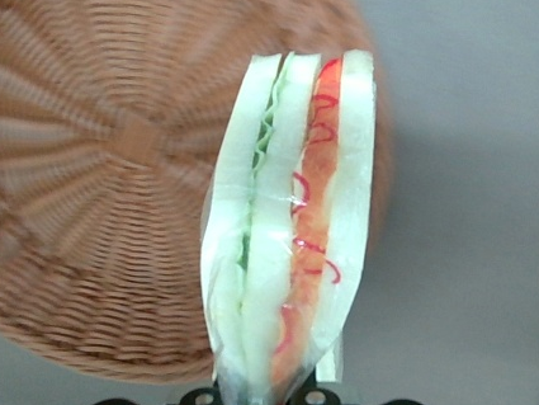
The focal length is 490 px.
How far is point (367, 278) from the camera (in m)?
0.333
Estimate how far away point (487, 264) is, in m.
0.324
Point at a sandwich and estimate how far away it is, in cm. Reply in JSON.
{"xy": [289, 234], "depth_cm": 13.8}
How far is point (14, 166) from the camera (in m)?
0.316
